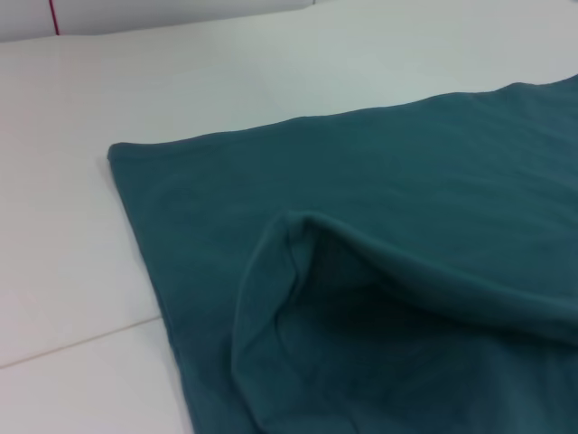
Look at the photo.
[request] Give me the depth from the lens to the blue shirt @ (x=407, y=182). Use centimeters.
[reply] It's about 42.3 centimeters away.
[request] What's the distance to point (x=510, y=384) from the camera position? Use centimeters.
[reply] Depth: 26.8 centimeters.
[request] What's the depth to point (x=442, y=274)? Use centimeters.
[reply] 27.1 centimeters.
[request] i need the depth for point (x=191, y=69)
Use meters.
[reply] I'd estimate 0.648 meters.
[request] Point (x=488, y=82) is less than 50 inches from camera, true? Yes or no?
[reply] yes
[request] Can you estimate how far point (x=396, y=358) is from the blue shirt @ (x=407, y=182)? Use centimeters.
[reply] 17.8 centimeters
